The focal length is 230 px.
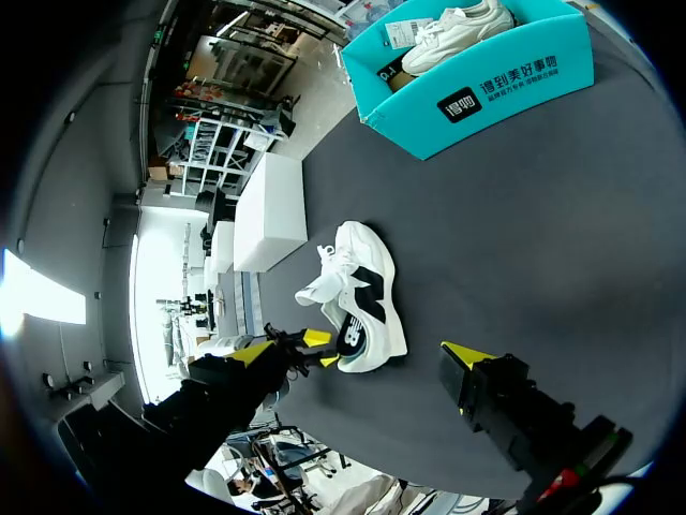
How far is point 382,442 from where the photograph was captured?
404 millimetres

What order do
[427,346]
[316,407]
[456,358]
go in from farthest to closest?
[316,407] → [427,346] → [456,358]

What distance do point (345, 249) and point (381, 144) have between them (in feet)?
0.827

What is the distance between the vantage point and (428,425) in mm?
331

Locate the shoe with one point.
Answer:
(359, 295)

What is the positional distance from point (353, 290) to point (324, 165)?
418 mm

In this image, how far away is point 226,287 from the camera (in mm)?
1666

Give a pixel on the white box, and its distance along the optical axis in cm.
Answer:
(269, 209), 58.0 cm

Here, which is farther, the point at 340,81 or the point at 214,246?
the point at 340,81

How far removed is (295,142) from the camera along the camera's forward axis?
104.30 inches

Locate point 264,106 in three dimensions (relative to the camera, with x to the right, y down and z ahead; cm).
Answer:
(-153.6, -254.3, 275.2)

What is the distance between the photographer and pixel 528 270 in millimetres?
243

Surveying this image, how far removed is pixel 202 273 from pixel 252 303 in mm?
3222

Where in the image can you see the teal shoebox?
(482, 87)

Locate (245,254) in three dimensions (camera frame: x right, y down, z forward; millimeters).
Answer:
(-377, -31, 683)

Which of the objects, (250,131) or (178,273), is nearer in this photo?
(250,131)

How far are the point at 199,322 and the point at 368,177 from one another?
4279 mm

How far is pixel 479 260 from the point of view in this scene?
30.0 centimetres

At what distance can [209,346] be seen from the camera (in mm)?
410

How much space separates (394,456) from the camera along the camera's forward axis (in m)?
0.373
